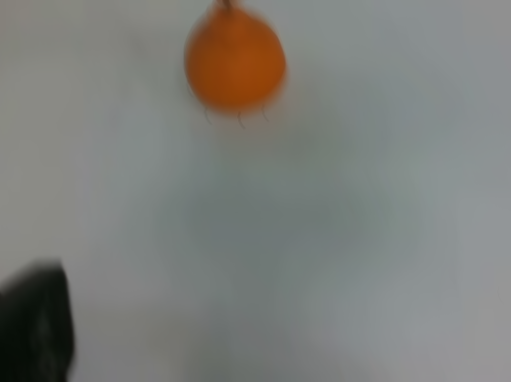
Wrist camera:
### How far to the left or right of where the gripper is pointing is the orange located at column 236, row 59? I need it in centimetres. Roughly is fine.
2 cm left.

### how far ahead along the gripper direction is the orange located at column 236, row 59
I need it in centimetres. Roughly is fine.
35 cm.

